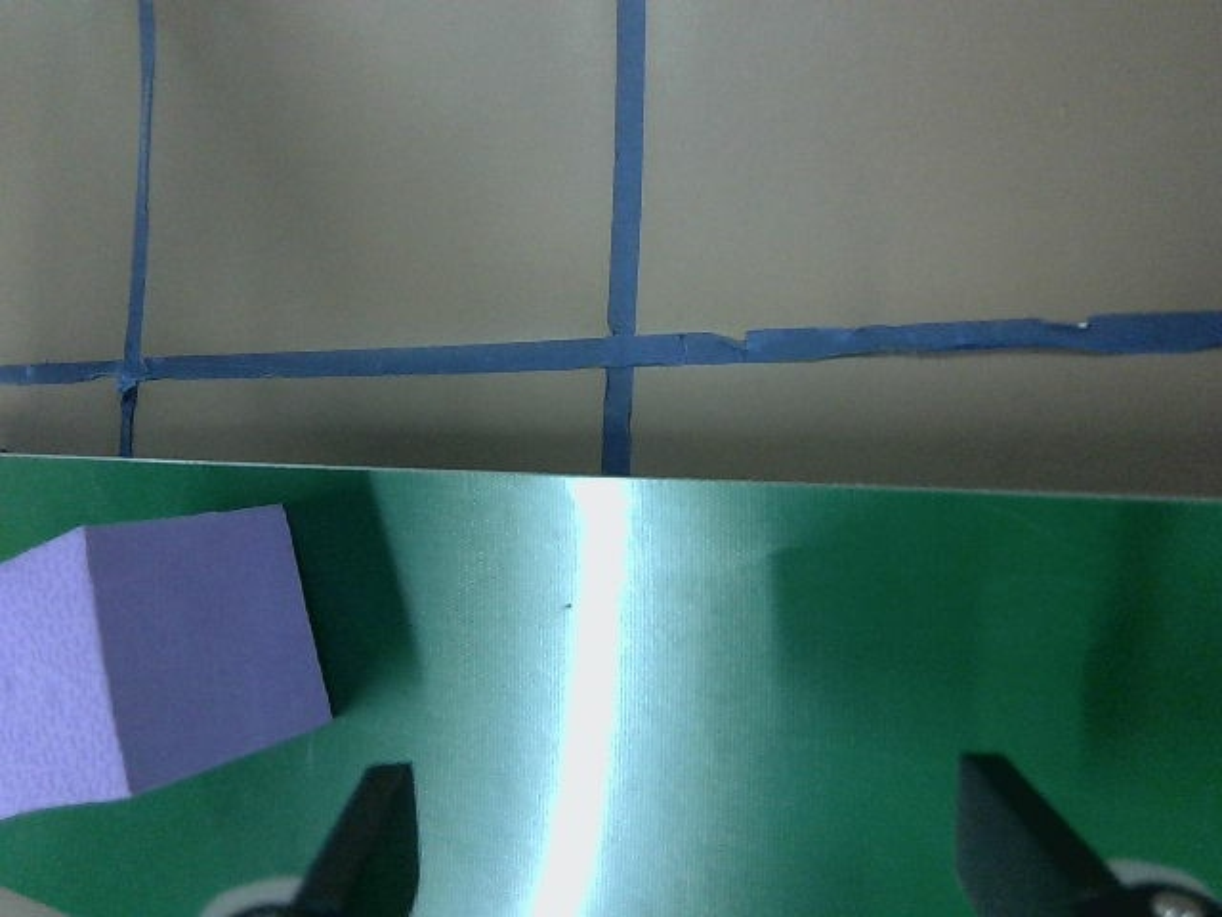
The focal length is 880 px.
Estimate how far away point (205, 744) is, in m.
0.211
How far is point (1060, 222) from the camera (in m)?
0.227
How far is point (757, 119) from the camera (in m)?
0.266
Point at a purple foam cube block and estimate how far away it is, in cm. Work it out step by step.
Pixel: (159, 660)
Edges: (126, 524), (168, 783)
Size in pixels = √((168 - 126)² + (783 - 524)²) = 262 px
True size ≈ 6.1 cm
Distance = focal length × true size / size in pixels = 880 × 6.1 / 262 = 20.5 cm
